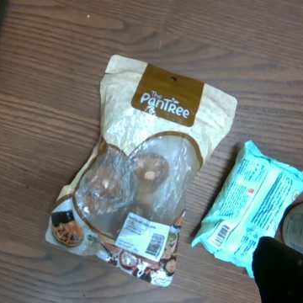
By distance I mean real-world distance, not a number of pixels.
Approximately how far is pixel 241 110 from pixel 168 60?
0.336 feet

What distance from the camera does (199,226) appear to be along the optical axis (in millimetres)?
319

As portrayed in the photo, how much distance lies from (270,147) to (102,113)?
196mm

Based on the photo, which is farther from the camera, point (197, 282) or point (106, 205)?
point (197, 282)

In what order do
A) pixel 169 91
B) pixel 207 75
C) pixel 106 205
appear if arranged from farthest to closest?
pixel 207 75 > pixel 169 91 > pixel 106 205

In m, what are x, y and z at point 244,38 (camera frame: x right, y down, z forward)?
(0.109, -0.134, 0.337)

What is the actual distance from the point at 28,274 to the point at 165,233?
166 millimetres

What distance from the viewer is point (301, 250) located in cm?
28.6

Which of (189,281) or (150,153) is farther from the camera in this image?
(189,281)

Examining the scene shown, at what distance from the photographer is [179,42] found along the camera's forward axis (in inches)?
12.95

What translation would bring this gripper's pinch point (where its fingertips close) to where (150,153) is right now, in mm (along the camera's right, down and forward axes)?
(10, -32, 190)

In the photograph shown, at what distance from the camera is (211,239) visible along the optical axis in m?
0.300

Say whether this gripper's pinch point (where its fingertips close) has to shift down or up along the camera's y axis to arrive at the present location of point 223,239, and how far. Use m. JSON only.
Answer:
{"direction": "down", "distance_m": 0.060}

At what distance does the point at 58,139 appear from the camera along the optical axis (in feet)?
1.011

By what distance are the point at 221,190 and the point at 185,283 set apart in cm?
11.2

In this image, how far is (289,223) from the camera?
311 mm

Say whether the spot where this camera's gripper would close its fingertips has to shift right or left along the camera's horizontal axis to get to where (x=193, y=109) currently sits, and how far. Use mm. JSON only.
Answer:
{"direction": "right", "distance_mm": 56}

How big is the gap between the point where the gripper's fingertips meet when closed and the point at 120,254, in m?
0.200

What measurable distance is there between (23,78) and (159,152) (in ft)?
0.601

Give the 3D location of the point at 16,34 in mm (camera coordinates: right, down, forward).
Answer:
(-162, -140, 310)

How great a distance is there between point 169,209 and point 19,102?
210 mm

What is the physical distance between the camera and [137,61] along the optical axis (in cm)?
31.9

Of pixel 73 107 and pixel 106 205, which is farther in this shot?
pixel 73 107

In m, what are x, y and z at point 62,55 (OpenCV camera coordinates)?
(-0.105, -0.114, 0.314)

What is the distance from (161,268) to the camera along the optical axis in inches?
11.28

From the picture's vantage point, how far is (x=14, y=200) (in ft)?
0.983

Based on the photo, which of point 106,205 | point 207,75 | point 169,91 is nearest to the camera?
point 106,205
